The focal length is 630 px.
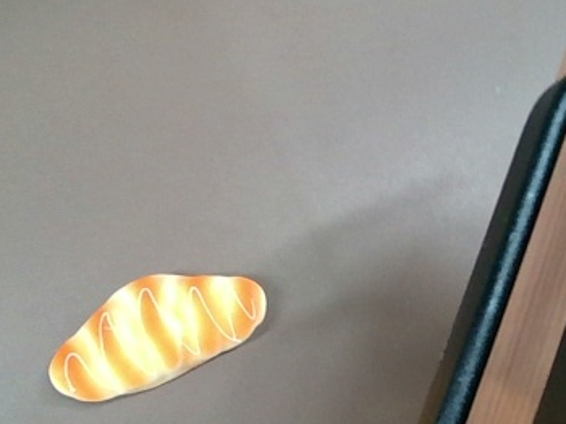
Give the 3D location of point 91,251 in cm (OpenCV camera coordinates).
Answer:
(-12.2, 2.6, 40.1)

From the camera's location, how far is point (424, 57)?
0.436 metres

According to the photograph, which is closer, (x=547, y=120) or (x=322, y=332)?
(x=547, y=120)

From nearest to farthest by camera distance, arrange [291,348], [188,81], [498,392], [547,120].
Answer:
[547,120], [498,392], [291,348], [188,81]

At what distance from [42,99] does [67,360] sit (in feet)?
0.562

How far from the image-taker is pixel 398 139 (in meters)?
0.424

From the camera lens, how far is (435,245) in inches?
16.20

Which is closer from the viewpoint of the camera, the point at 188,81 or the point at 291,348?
the point at 291,348

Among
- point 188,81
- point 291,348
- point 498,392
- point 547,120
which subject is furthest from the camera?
point 188,81

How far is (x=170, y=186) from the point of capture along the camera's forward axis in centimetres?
41.1

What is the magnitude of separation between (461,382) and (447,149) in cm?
30.9

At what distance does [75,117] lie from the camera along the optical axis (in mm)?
417

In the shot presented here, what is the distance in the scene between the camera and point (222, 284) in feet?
1.240

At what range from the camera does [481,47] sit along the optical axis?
0.440m

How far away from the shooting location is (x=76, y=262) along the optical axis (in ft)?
1.308

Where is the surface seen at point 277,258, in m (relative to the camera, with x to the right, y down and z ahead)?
(-0.004, 0.030, 0.405)

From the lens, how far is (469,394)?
0.134 metres

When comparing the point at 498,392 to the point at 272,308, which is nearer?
the point at 498,392

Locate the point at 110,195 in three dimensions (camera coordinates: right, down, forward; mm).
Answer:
(-111, -10, 408)

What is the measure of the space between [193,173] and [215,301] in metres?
0.090

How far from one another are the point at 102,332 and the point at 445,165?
0.245 m

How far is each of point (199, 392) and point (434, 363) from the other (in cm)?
15.1

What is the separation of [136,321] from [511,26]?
1.054 feet
